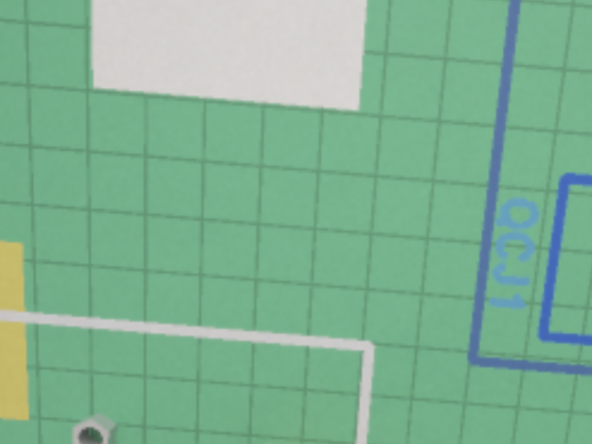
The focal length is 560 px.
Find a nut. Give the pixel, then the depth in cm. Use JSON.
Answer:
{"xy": [87, 440], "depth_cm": 15.9}

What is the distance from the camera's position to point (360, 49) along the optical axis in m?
0.14

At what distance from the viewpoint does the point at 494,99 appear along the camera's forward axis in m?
0.14

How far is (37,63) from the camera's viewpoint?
15.8 cm

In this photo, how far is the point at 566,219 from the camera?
0.14 meters

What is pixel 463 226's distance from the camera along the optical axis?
14.1 cm
